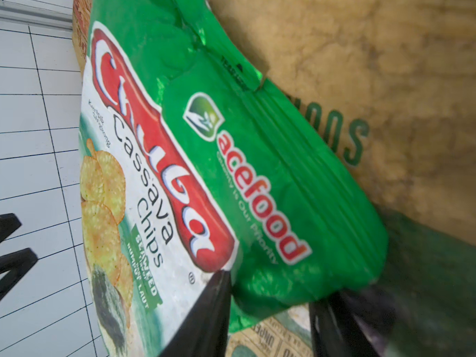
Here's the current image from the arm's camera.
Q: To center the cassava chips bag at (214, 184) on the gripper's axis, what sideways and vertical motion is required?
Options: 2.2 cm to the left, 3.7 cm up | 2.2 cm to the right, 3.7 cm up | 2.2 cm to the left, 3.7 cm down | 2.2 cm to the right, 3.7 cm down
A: 2.2 cm to the left, 3.7 cm up
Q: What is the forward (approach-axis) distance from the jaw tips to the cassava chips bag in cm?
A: 1.1 cm
